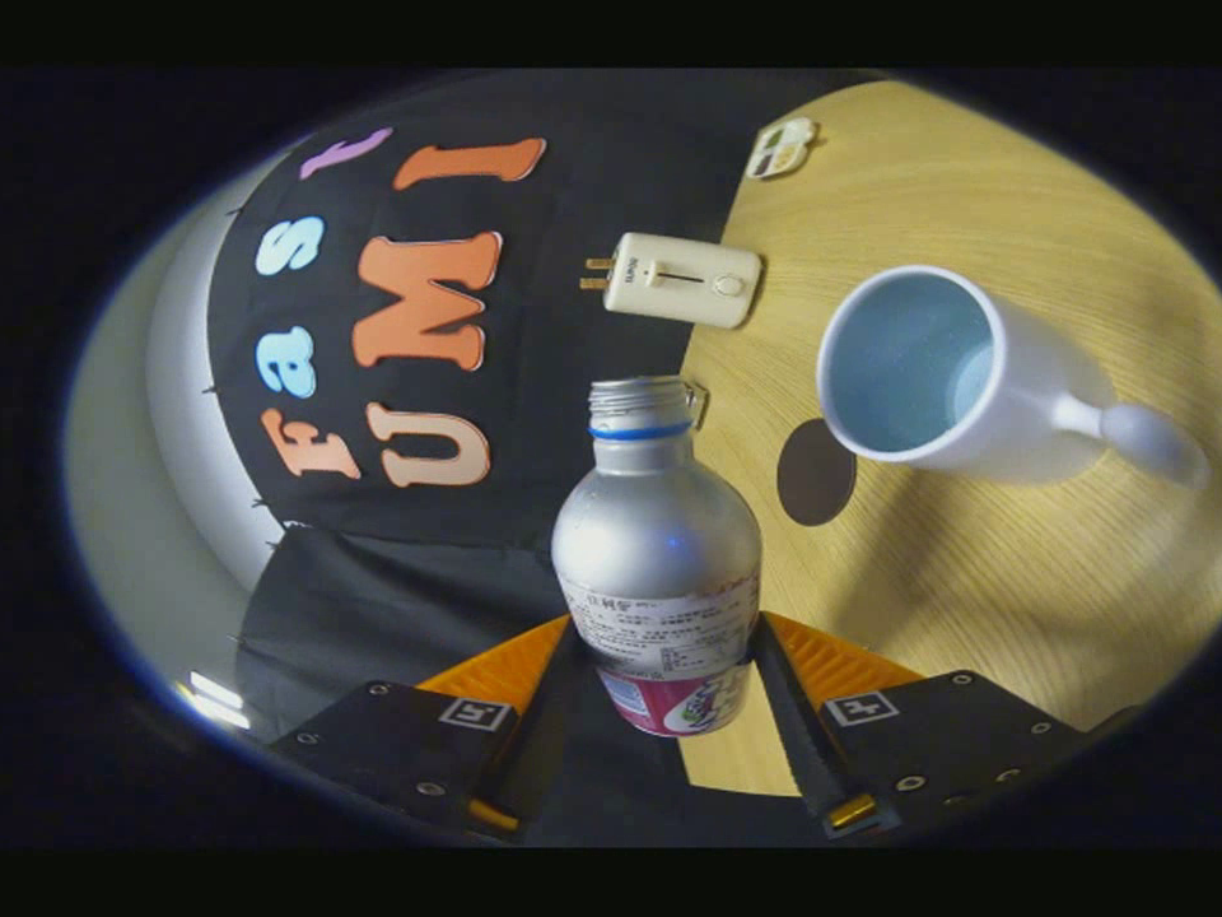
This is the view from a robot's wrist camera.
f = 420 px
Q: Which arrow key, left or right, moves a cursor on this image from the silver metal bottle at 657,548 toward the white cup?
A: Right.
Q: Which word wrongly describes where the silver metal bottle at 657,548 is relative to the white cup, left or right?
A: Right.
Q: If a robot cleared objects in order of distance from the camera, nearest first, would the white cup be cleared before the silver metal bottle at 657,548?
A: No.
